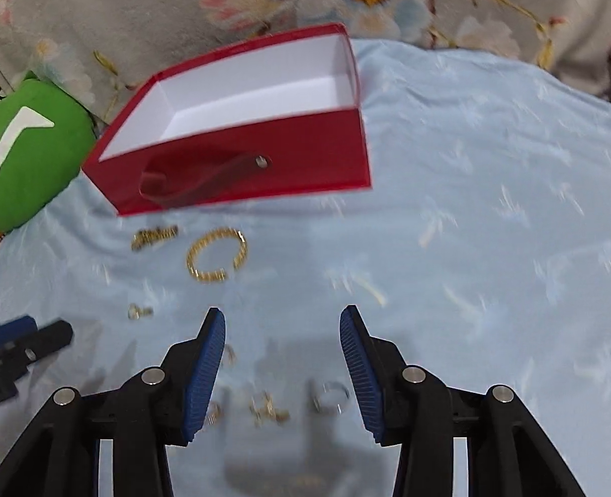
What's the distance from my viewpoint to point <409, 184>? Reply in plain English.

29.7cm or so.

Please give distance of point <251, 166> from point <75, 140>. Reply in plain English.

Just about 47.1cm.

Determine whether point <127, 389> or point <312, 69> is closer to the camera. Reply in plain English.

Point <127, 389> is closest.

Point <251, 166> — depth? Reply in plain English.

Around 28.5cm.

